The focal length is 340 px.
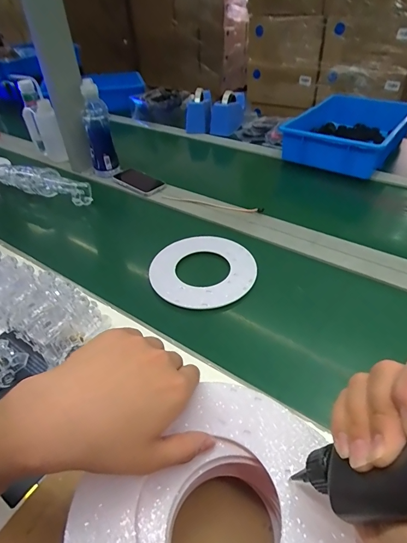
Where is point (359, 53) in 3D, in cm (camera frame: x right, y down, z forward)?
(74.5, -104.3, 161.7)

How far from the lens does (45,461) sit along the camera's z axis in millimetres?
202

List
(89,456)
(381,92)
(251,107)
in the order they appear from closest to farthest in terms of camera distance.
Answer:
(89,456) → (381,92) → (251,107)

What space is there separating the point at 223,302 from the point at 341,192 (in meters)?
0.644

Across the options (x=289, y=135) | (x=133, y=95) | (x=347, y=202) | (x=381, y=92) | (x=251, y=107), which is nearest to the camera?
(x=289, y=135)

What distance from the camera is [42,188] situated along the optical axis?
2.782 feet

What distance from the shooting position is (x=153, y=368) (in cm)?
23.8

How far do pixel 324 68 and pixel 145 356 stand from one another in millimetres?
1969

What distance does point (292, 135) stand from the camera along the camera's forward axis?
34.93 inches

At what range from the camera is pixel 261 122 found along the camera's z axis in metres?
1.122

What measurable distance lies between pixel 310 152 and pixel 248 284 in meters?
0.498

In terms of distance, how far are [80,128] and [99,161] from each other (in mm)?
111

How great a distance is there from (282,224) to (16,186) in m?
0.705

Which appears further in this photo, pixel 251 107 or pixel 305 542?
pixel 251 107

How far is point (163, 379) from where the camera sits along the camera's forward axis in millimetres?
237

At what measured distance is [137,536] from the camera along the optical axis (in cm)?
23.2

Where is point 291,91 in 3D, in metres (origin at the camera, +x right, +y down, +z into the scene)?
(0.495, -1.013, 1.904)

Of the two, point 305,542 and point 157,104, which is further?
point 157,104

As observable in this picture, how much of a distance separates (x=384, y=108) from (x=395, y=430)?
118.5 cm

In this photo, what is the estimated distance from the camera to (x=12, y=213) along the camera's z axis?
0.957 metres

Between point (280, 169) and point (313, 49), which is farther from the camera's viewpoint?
point (313, 49)

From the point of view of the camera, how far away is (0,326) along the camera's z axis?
53.7 centimetres

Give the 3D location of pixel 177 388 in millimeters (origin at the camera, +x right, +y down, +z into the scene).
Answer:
(-19, 83, 241)
